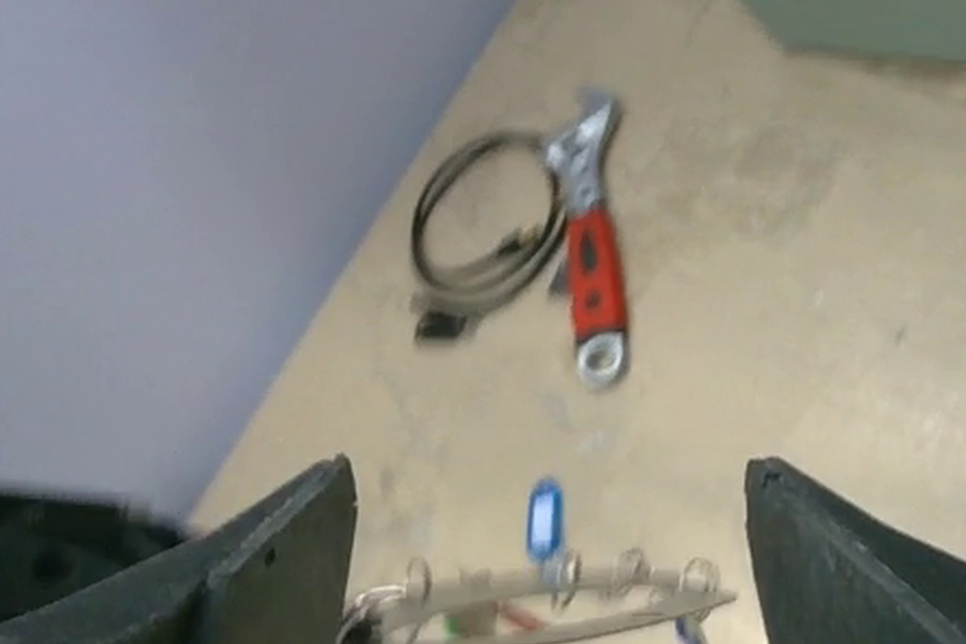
Distance from the claw tips to the blue-tagged key located at (548, 497) is estimated at 43.1 cm.
